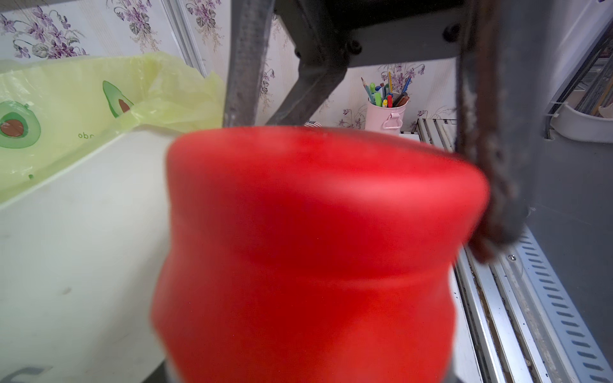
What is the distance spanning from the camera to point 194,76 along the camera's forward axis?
0.524 ft

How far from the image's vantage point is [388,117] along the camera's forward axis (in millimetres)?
513

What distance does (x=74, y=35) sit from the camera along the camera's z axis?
1.455 ft

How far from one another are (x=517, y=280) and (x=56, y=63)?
25.13 inches

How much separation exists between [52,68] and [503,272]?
62.9cm

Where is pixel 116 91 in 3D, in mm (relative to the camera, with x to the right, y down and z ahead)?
(-195, -96, 225)

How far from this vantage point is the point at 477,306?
313 millimetres

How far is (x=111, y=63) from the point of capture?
21.7 centimetres

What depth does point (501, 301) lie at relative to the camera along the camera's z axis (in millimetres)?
315

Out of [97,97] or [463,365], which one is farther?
[463,365]

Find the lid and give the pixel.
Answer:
(315, 248)

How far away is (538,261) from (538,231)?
0.221 ft

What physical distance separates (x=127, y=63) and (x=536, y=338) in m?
0.569

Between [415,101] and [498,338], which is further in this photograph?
[415,101]

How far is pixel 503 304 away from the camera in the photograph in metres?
0.317

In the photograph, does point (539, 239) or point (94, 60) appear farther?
point (539, 239)

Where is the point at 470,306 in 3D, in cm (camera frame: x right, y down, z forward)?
(24.9, 16.2, 31.8)

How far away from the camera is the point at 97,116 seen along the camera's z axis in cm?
23.6
